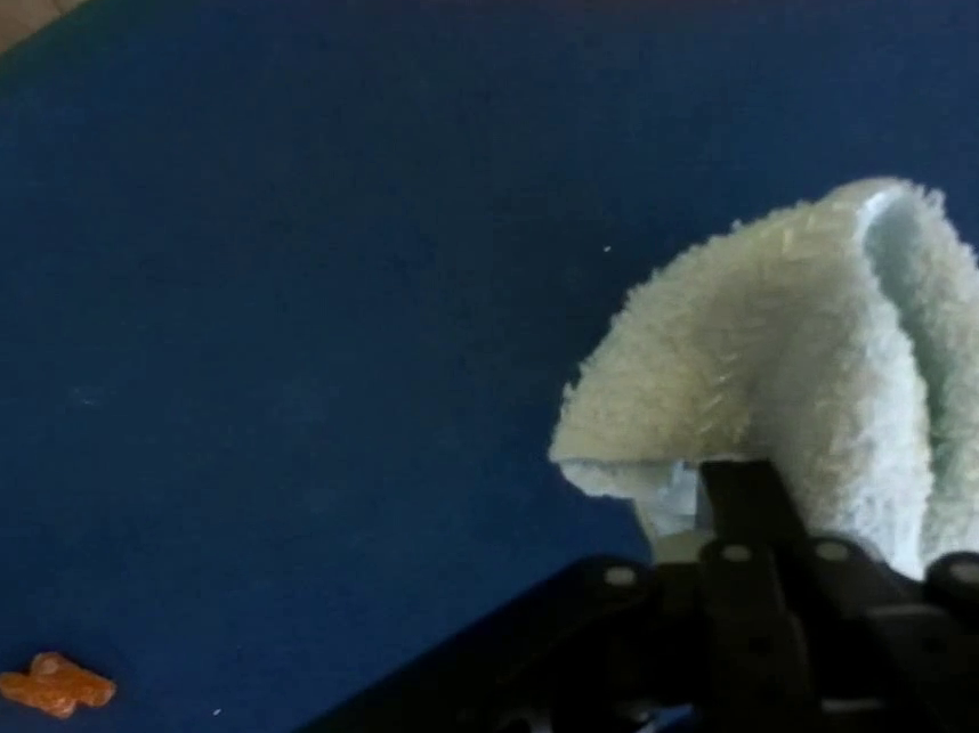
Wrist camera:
Not the length, the width: how wide is the orange scrap at (56, 685)? In millimeters, please. Answer: around 21 millimeters
What depth does the camera see the orange scrap at (56, 685) at? In millimeters, please. Answer: around 307 millimeters
